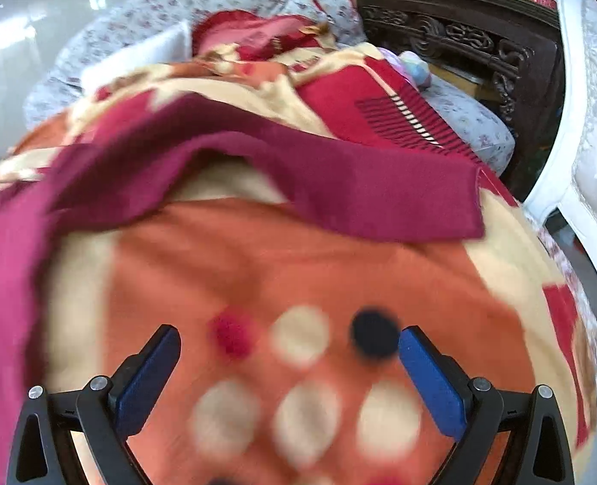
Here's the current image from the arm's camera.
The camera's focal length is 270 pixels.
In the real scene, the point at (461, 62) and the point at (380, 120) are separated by 0.66 m, point to point.
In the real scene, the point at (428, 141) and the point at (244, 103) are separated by 0.25 m, point to point.
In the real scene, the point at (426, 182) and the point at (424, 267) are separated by 0.07 m, point to point.
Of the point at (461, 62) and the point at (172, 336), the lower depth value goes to the point at (172, 336).
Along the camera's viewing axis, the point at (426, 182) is 0.18 m out.
